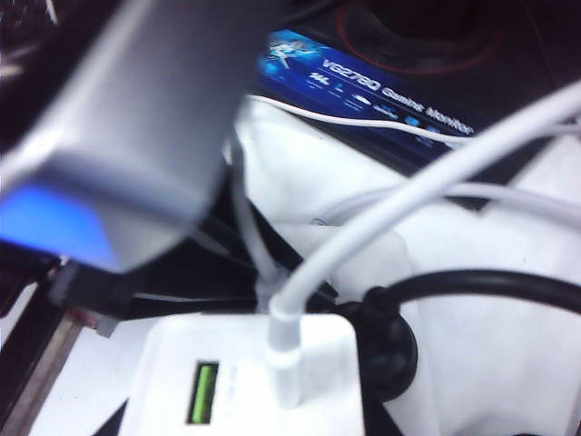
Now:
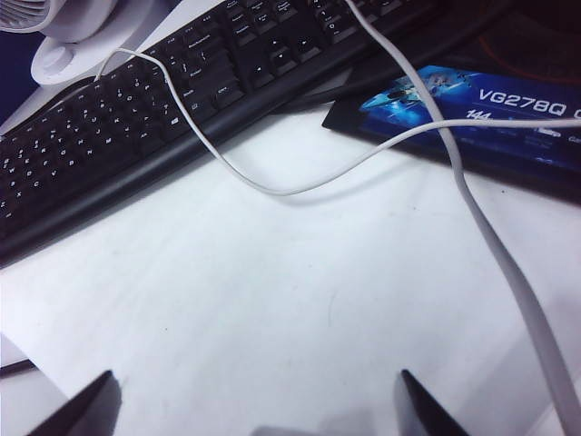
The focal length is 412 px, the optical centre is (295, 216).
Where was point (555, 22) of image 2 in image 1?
[392, 24]
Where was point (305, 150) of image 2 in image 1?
hidden
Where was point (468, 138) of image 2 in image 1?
[307, 93]
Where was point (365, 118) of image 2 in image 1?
hidden
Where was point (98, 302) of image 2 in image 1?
out of view
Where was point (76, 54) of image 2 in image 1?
out of view
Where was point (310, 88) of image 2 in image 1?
hidden
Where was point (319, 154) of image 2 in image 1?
hidden
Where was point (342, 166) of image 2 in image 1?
hidden
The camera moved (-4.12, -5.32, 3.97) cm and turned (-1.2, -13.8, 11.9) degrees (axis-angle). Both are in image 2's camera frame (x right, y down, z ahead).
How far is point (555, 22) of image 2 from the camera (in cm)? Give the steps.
Match in image 1: (392, 24)
Lens distortion: small
Without the rotation = (392, 24) rotated by (1.2, 13.8, -11.9) degrees = (458, -31)
Parallax in x = 458 - 555 = -97 px
Pixels from centre = 458 - 295 = 163 px
Depth = (focal length · move right - pixels from centre · move ahead) / parallax = (412 · (-4.12) - 163 · 3.97) / (-97) = (-1697.44 - 647.11) / (-97) = -2344.55 / (-97) = 24.2 cm
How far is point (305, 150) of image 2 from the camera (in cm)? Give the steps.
Match in image 1: hidden, so can't triangulate
Depth by eye ≈ 29.9 cm
